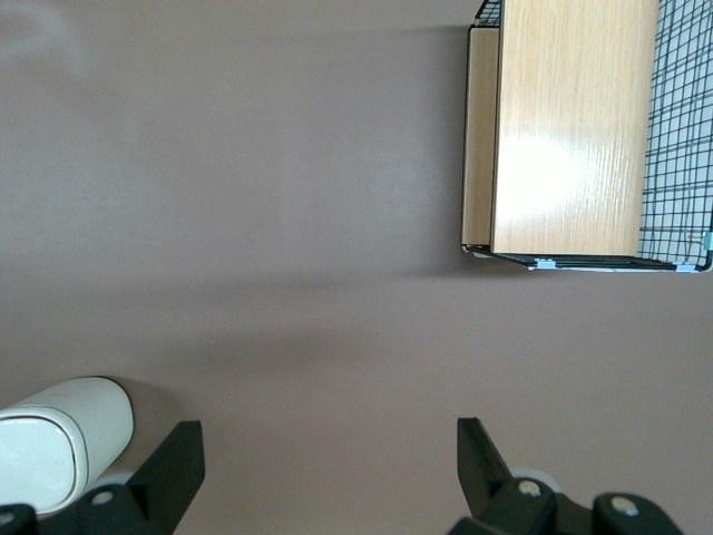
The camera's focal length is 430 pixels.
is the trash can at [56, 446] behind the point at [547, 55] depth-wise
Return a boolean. True
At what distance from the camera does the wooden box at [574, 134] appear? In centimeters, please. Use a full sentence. Seen from the camera, the wooden box at [574, 134] lies at a depth of 44.1 cm.
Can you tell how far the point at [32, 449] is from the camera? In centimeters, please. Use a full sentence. As far as I can tell, the point at [32, 449] is 50.1 cm from the camera.
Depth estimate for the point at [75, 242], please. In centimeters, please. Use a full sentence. The camera sees the point at [75, 242] at a depth of 61.5 cm.
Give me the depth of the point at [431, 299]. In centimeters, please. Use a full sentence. The point at [431, 299] has a depth from the camera of 61.8 cm.
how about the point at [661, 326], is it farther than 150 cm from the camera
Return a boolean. False
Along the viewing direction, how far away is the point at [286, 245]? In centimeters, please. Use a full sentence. From where the picture was taken, the point at [286, 245] is about 61.2 cm away.
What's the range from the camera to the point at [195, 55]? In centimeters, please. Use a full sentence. The estimated depth of the point at [195, 55] from the camera is 58.9 cm.
